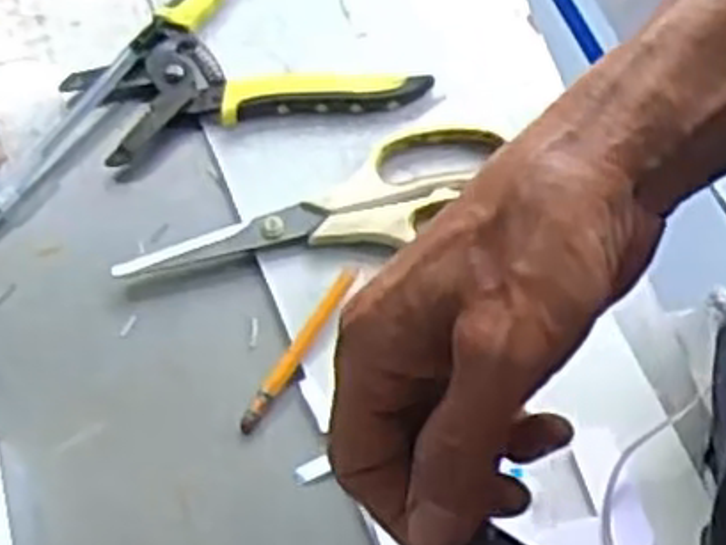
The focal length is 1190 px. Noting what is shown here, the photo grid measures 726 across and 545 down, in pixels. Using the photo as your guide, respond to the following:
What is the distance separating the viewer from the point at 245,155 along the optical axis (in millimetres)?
574

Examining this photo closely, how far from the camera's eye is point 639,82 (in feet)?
1.061

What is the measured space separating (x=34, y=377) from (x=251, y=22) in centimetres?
20.4

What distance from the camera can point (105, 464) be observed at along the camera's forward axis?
520 millimetres

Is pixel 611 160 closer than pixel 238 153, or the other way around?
pixel 611 160

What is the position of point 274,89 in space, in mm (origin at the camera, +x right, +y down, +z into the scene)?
(-42, -88, 575)

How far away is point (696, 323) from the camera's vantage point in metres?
0.589

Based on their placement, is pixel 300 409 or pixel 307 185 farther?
pixel 307 185

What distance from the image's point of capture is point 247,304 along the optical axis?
54.6cm

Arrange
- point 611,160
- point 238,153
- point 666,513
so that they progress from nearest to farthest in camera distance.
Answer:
point 611,160 < point 666,513 < point 238,153

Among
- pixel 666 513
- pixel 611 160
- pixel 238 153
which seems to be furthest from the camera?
pixel 238 153

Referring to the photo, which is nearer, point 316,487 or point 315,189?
point 316,487

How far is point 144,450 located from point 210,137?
0.153 m

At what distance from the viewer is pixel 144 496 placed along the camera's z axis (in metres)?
0.516

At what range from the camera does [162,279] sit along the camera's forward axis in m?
0.549

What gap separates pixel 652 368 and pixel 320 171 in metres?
0.189

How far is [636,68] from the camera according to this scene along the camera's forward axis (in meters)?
0.324

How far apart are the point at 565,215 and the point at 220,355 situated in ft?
0.849

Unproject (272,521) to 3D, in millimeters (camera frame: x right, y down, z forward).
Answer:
(-38, 106, 509)

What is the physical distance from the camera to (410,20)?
607 millimetres

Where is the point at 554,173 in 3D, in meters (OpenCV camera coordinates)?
(0.051, -0.026, 0.315)

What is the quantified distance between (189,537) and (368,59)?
0.804 feet

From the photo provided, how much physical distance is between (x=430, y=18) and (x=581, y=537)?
0.272 m
